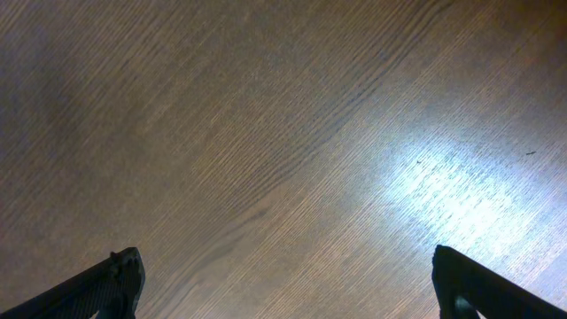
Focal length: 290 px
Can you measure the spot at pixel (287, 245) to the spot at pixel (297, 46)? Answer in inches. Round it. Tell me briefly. About 8 inches apart.
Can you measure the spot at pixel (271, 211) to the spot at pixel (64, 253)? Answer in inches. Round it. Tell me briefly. About 8 inches apart.
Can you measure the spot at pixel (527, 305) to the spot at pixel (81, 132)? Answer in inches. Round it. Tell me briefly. About 12 inches apart.
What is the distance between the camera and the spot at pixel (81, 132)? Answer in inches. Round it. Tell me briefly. 10 inches or so.
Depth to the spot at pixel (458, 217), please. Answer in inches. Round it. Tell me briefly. The spot at pixel (458, 217) sits about 12 inches away.
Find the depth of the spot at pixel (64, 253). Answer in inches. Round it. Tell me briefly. The spot at pixel (64, 253) sits about 11 inches away.
